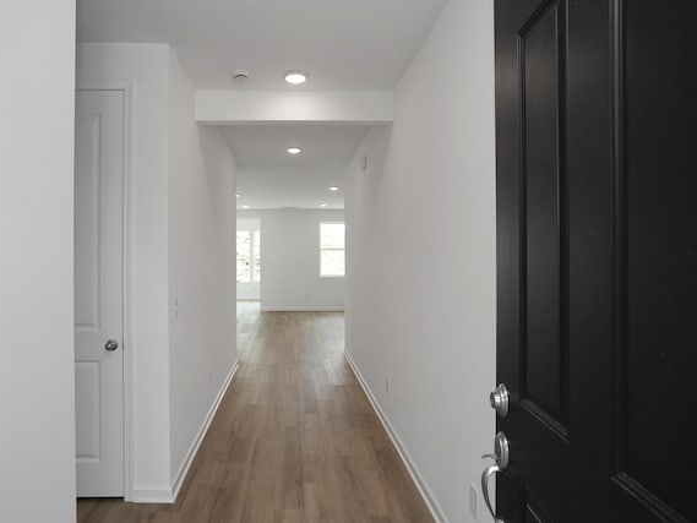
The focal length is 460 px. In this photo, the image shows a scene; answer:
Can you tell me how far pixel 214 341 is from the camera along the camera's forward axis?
404 centimetres

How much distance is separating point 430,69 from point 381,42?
0.32 meters

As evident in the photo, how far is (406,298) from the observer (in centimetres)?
300

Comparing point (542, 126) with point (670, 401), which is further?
point (542, 126)

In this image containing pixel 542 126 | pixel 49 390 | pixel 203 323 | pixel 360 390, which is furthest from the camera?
pixel 360 390

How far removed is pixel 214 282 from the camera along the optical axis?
13.4 ft

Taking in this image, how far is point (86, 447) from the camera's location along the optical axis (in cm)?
245

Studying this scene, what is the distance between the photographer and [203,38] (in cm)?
239

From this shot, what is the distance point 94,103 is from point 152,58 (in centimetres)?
39

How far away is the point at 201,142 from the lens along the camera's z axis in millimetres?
3396

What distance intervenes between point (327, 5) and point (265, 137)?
2.40 metres

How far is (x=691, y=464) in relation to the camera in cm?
50

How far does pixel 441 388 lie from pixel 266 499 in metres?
1.15

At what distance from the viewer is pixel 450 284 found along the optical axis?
7.01 feet

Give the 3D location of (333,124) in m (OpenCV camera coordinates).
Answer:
(-0.11, -1.00, 3.38)

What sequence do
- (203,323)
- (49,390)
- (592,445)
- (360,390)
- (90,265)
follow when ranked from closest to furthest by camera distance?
(592,445), (49,390), (90,265), (203,323), (360,390)

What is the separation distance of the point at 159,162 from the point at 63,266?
1389 mm

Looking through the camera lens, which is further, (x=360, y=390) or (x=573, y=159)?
(x=360, y=390)

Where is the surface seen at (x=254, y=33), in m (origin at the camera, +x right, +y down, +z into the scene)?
(-0.48, -1.16, 2.35)

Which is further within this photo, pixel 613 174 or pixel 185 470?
pixel 185 470

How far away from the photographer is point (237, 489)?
2.61m

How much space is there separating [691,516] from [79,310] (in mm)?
2629

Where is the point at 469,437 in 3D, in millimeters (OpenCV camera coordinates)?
(493, 719, 1909)
